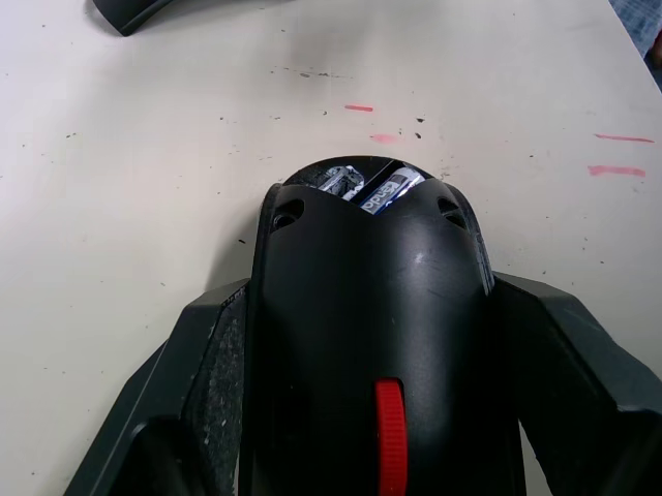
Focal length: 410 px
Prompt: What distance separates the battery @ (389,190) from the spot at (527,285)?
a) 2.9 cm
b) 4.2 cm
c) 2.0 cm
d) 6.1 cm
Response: b

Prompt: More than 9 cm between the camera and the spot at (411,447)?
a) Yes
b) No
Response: b

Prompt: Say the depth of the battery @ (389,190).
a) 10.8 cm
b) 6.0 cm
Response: a

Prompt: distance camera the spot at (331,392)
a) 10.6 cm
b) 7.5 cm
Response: b

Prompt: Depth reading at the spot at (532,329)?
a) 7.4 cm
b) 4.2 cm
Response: a

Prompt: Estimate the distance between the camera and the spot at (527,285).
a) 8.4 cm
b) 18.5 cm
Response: a

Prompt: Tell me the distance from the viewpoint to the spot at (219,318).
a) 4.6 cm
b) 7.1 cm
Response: b

